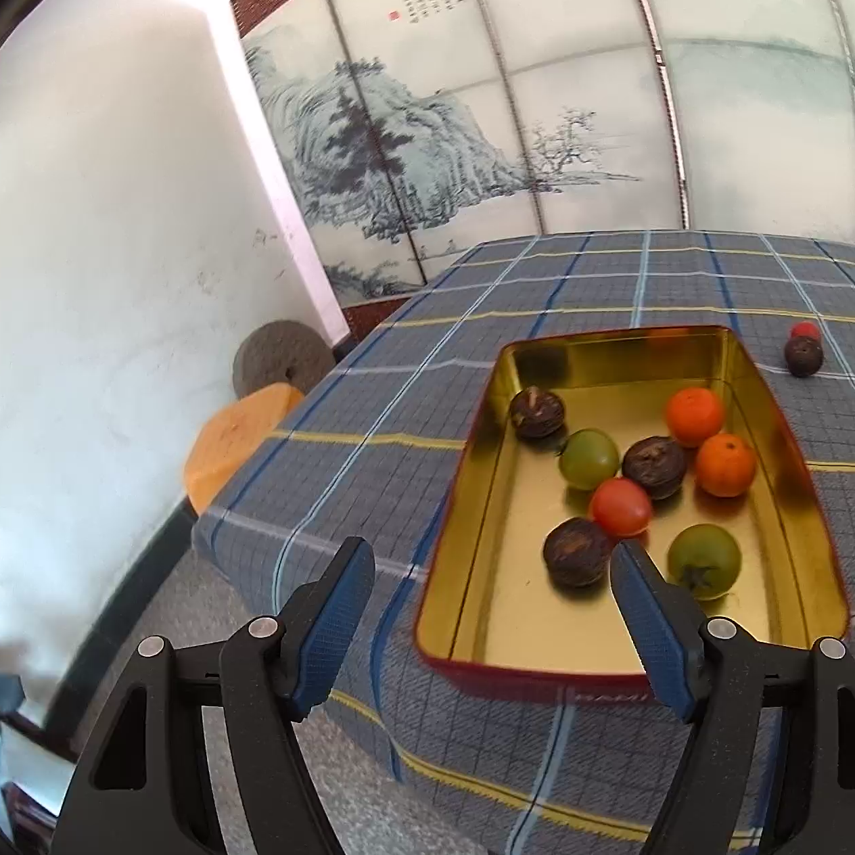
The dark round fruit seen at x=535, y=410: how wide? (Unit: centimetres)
3.7 centimetres
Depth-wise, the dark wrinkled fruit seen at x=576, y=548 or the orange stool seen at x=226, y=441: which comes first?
the dark wrinkled fruit
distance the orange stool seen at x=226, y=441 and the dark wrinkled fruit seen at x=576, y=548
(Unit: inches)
32.7 inches
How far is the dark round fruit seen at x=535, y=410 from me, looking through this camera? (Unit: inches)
11.0 inches
